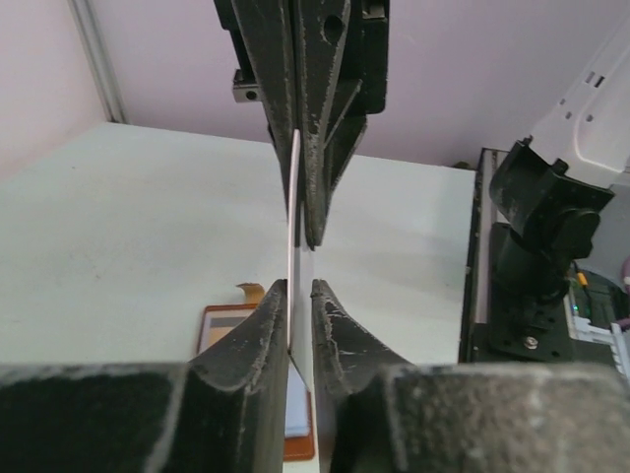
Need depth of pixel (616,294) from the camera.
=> Depth: 0.438 m.
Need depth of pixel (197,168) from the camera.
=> Depth: 0.673 m.
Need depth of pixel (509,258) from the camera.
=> Depth: 0.419 m.
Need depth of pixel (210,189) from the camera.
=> Depth: 0.622 m.
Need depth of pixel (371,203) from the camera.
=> Depth: 0.582 m.
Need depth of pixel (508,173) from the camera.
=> Depth: 0.391 m.
